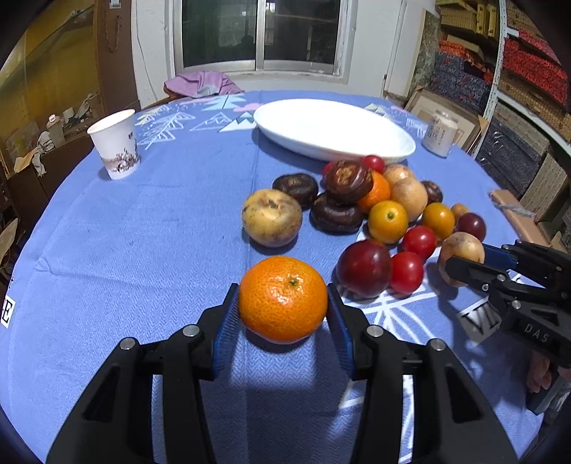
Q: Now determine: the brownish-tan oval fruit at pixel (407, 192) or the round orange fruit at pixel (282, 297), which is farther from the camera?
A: The brownish-tan oval fruit.
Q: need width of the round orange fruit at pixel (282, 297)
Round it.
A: About 0.05 m.
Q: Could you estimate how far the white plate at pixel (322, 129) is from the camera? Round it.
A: About 0.34 m.
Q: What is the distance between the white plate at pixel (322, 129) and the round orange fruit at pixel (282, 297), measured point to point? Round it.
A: About 0.32 m.
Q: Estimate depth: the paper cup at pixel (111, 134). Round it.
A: About 0.19 m.
